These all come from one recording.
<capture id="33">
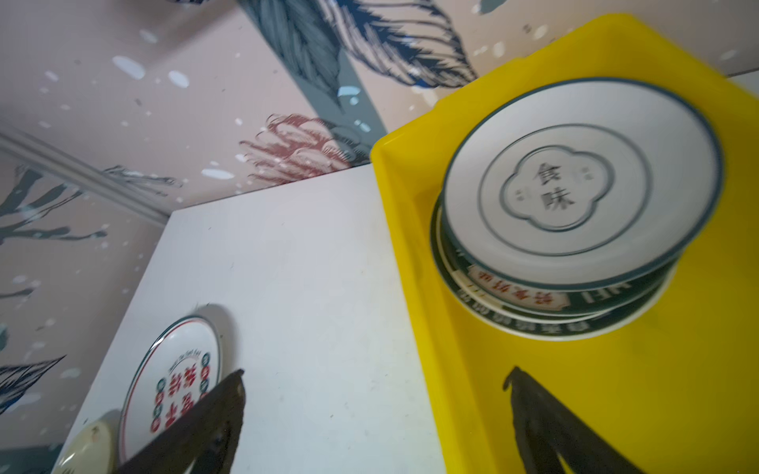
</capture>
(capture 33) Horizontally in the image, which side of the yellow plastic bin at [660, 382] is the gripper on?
Left.
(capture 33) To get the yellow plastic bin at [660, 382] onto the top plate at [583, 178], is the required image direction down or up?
Up.
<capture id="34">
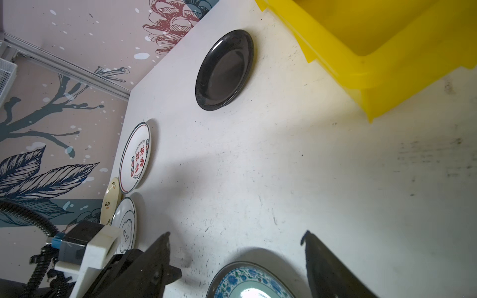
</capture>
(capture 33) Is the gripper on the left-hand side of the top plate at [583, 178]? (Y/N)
Y.
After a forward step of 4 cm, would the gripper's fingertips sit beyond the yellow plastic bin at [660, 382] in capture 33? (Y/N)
N.
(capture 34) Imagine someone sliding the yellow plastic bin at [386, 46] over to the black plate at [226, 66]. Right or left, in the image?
Left.
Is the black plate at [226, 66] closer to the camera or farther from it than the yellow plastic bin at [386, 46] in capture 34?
Farther.
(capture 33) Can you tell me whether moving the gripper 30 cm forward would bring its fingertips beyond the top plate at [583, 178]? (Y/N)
Y.
